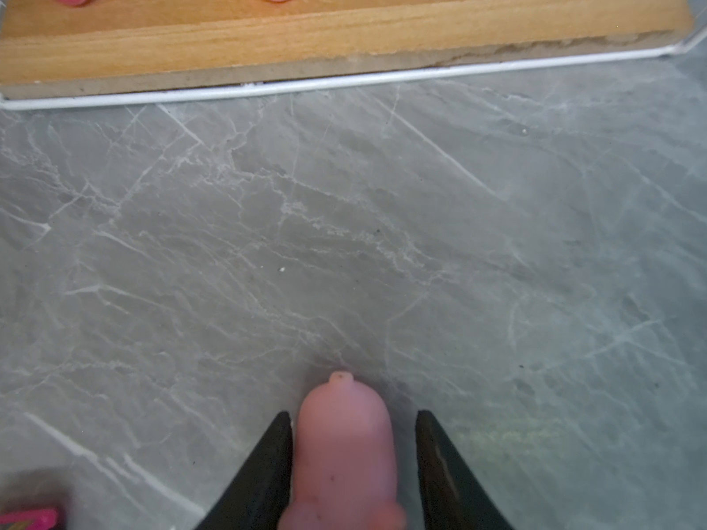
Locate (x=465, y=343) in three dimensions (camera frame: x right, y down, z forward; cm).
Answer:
(4.1, 2.7, 11.1)

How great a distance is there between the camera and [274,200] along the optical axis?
122mm

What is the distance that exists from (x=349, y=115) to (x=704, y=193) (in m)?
0.148

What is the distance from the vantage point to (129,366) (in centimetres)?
11.2

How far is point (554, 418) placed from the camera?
0.346ft

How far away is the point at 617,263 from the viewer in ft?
0.376

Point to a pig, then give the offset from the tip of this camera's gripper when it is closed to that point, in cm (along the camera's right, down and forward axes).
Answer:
[343, 459], offset (-0.2, 0.2, -1.4)

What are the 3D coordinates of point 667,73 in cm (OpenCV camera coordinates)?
(13.9, -8.0, 12.9)

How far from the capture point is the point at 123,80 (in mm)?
122

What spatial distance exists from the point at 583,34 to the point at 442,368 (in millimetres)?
138

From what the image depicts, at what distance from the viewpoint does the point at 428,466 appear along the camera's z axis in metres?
0.081

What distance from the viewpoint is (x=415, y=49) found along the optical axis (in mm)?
119

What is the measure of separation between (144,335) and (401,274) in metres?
0.100

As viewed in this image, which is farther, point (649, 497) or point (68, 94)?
point (68, 94)

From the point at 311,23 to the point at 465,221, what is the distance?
0.101 meters

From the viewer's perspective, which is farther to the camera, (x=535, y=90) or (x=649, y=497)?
(x=535, y=90)

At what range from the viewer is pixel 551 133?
0.125 meters
